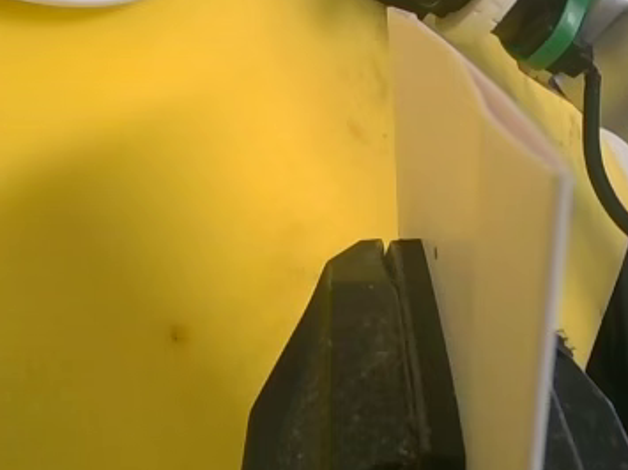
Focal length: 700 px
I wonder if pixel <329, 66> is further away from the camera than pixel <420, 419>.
Yes.
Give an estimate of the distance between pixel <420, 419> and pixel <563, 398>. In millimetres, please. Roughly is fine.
roughly 15 millimetres
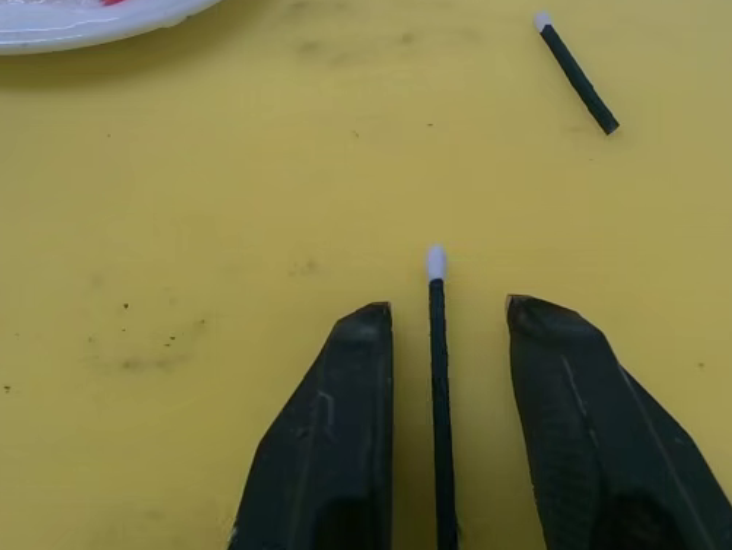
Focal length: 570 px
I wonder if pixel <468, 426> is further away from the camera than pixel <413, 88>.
No.
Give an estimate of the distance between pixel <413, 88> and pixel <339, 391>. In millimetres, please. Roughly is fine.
roughly 100 millimetres
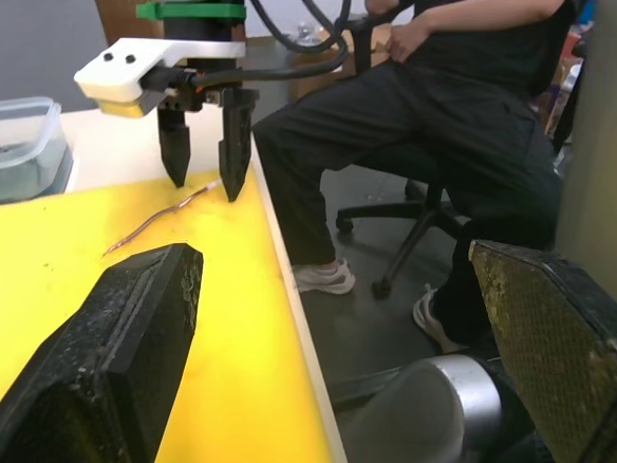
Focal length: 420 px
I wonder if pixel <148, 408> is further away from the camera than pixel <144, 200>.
No.
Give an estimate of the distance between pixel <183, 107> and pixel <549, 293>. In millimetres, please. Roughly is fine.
roughly 266 millimetres
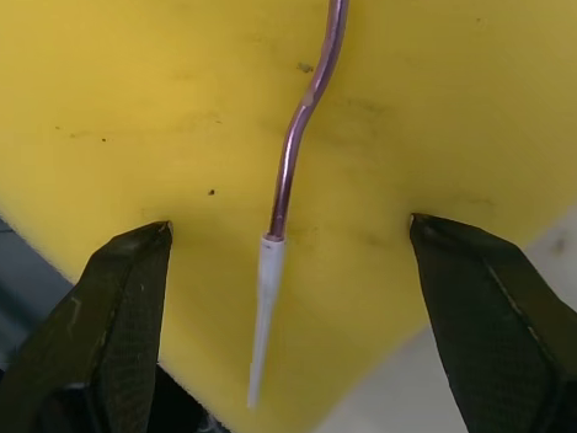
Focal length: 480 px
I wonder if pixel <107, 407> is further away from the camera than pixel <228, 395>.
No.
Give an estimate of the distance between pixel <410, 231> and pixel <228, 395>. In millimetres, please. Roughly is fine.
roughly 58 millimetres
